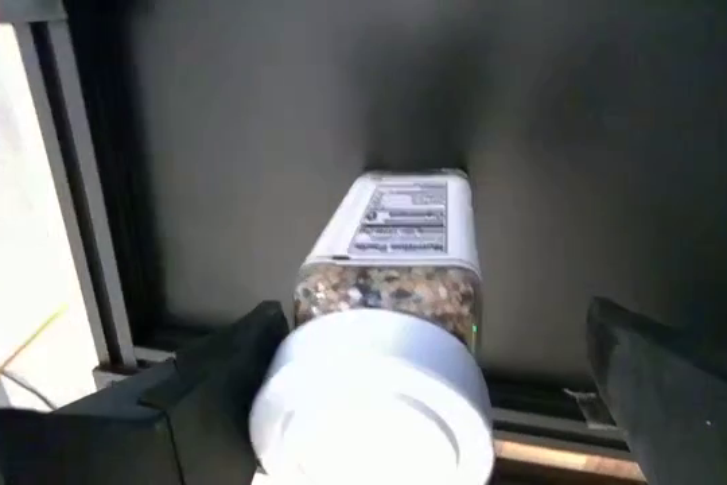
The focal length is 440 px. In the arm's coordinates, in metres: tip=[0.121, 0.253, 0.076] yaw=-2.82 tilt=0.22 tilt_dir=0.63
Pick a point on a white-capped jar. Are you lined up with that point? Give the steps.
White-capped jar: at (387, 315)
Spot straight below the gripper: (435, 324)
Gap right in the image ≈ -0.005 m
Gap up in the image ≈ 0.019 m
Image right, in the arm's axes = (cos(yaw), sin(yaw)) = (cos(-2.82), sin(-2.82)) = (-0.949, -0.316)
Image up, in the arm's axes = (-sin(yaw), cos(yaw)) = (0.316, -0.949)
Move = gap right × image right + gap up × image up = -0.005 × (-0.949, -0.316) + 0.019 × (0.316, -0.949) = (0.011, -0.016) m
Target = tip + move = (0.121, 0.253) + (0.011, -0.016) = (0.132, 0.237) m
Length of the move = √(0.011² + (-0.016)²) = 0.019 m
Lined up (within 0.02 m)? 0.019 < 0.02, so yes
